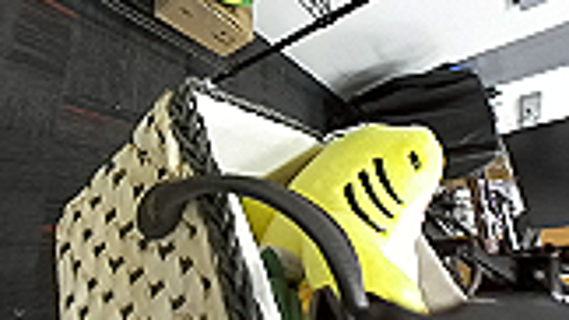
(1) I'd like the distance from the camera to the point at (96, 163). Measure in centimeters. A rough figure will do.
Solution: 87 centimeters.
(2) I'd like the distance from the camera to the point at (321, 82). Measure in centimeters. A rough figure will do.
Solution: 199 centimeters.
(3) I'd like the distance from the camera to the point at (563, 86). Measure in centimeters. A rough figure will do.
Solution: 211 centimeters.
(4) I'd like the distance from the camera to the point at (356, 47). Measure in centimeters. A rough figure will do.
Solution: 166 centimeters.
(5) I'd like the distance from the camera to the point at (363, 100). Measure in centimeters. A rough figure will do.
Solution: 180 centimeters.
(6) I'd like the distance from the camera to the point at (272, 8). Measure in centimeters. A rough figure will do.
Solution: 138 centimeters.
